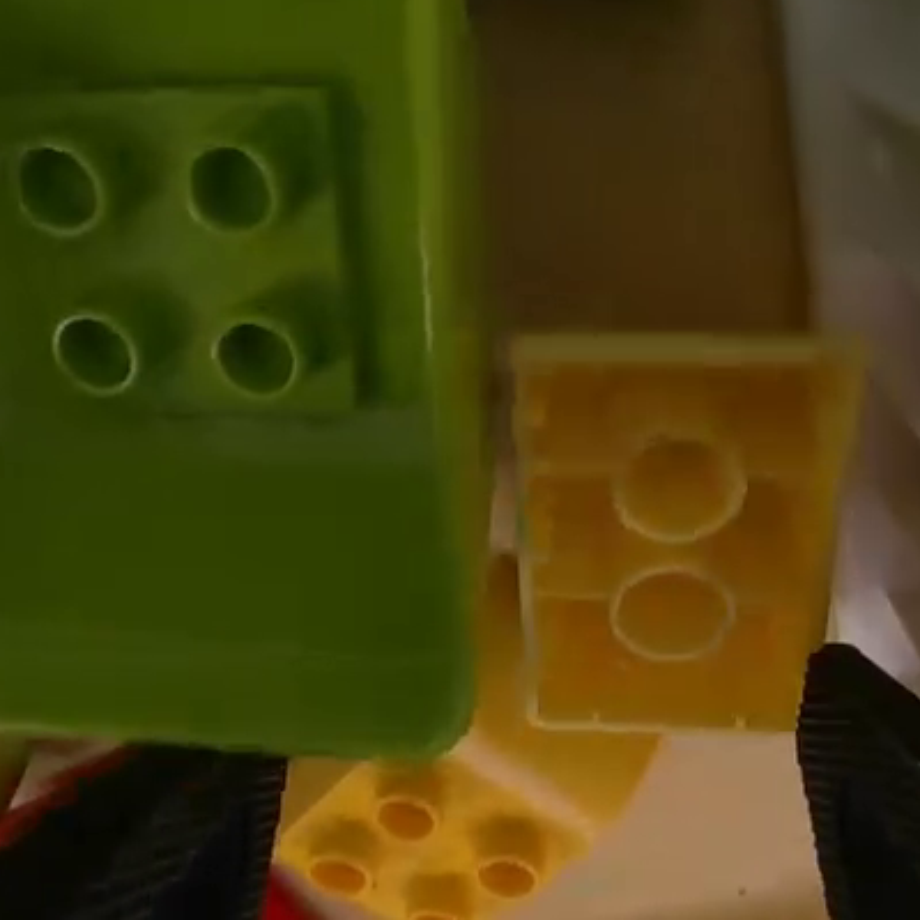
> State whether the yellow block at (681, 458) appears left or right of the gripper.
right
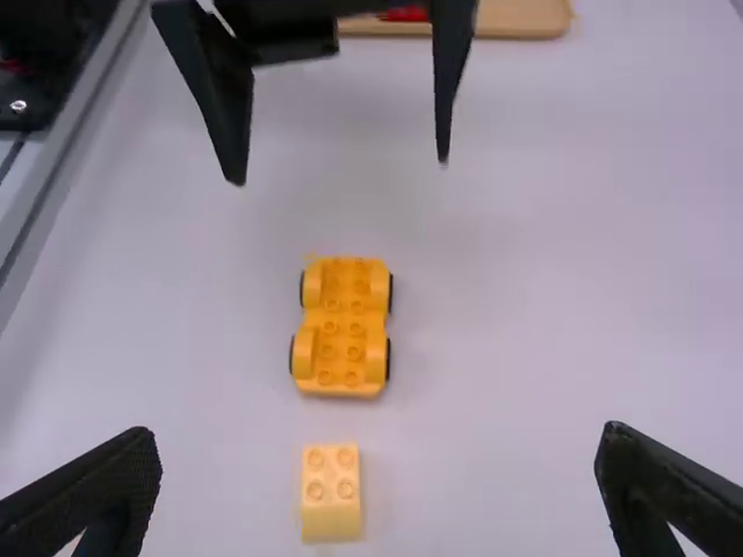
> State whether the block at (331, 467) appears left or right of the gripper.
left
